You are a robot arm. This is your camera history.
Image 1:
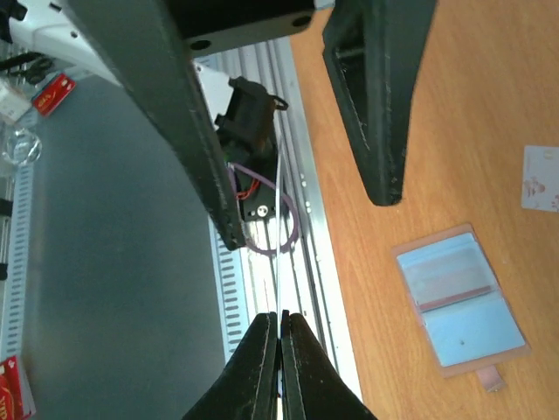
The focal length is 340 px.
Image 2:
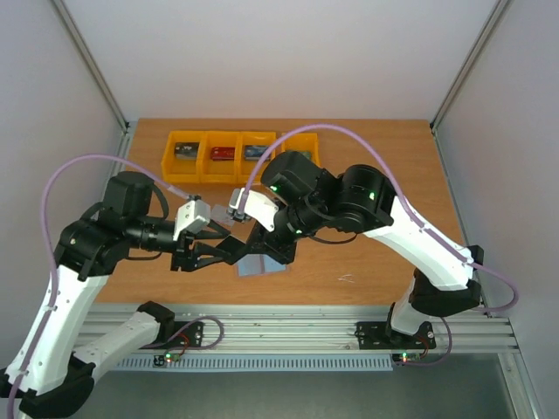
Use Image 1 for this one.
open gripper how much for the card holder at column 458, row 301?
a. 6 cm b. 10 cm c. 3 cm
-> b. 10 cm
